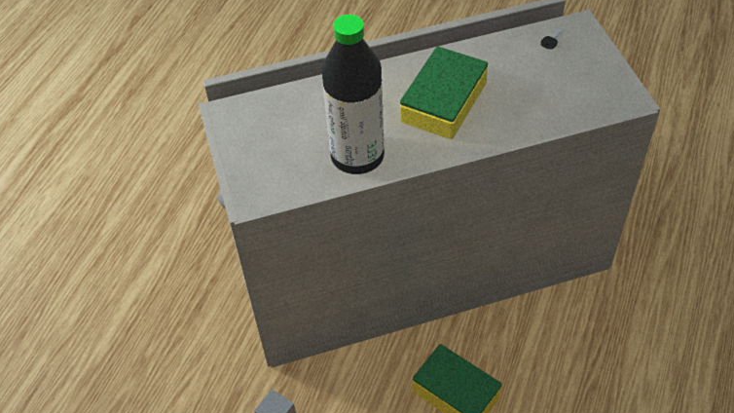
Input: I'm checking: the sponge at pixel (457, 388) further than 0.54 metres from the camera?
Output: Yes.
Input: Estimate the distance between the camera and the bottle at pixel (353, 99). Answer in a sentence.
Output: It's about 0.93 metres away.
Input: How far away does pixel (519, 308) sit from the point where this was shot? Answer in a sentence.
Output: Its depth is about 1.30 metres.
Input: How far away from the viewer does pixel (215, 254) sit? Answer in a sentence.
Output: Pixel (215, 254) sits about 1.37 metres away.
